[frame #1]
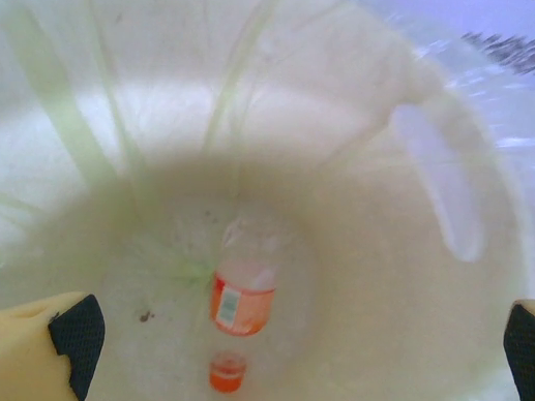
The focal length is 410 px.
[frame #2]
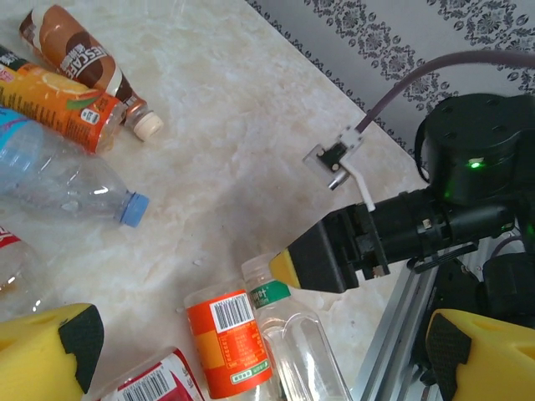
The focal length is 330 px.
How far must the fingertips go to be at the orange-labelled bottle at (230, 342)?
18.9 cm
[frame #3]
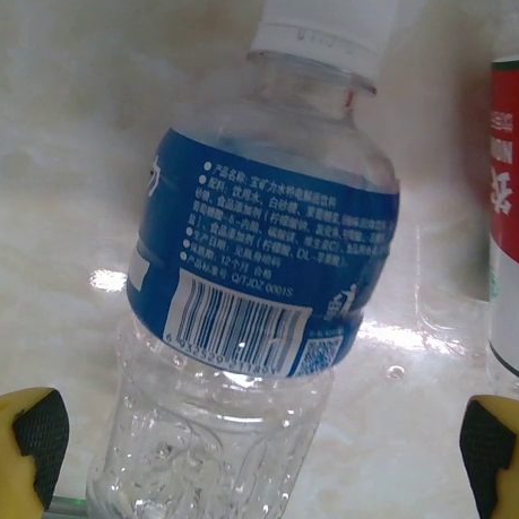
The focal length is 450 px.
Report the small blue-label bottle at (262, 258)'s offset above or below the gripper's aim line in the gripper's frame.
3.1 cm up
